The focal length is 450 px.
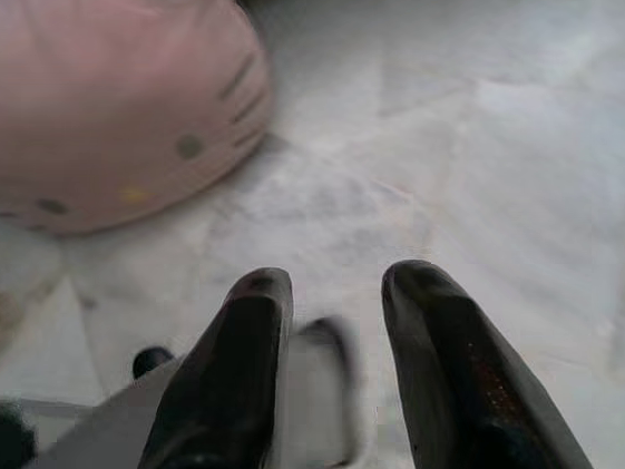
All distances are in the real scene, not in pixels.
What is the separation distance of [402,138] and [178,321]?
1.407 ft

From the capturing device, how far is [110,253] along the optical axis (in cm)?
70.8

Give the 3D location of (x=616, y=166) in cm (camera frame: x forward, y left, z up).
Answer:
(63.7, -42.7, 9.5)

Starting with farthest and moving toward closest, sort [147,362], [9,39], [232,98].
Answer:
1. [147,362]
2. [232,98]
3. [9,39]

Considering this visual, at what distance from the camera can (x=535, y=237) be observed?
62.9cm

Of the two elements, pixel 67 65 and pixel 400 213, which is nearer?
pixel 67 65

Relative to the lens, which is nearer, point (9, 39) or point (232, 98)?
point (9, 39)

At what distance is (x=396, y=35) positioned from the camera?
2.545ft

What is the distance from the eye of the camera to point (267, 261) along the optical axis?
2.155 feet

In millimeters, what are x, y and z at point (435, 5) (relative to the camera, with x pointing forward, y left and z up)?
(793, -214, 401)

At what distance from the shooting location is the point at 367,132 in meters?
0.692

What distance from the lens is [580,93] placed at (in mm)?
678

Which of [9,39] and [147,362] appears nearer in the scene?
[9,39]

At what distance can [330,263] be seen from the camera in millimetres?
647

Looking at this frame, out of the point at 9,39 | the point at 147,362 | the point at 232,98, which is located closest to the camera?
the point at 9,39

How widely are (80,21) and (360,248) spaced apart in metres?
0.426

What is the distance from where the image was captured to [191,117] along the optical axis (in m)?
0.529

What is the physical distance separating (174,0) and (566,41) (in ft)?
2.019

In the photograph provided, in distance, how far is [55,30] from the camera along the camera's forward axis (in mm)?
430

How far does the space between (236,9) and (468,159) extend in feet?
1.228

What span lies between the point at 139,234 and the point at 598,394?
686 millimetres

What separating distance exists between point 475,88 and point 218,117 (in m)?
0.401

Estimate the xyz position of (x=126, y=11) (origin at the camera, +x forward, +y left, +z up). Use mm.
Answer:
(433, 180, 215)
